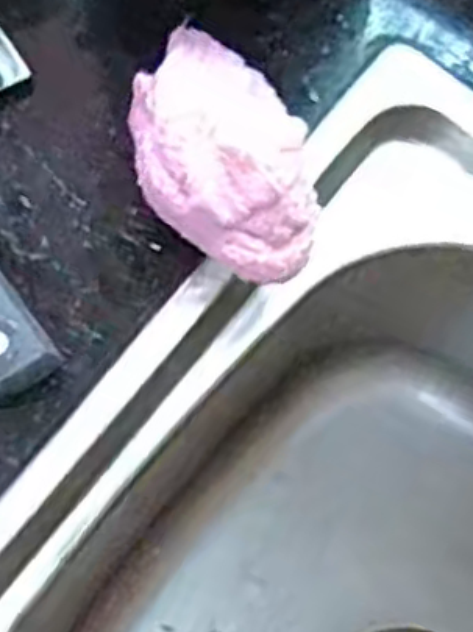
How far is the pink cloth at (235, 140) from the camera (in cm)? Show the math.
Edge pixels: (132, 84), (314, 240)
Physical size: about 9.0 cm
Size in the image = sqrt((314 - 132)^2 + (240 - 84)^2) = 240 px
Focal length: about 950 px
Depth = focal length * physical size / size in the image = 950 * 9.0 / 240 = 35.6 cm
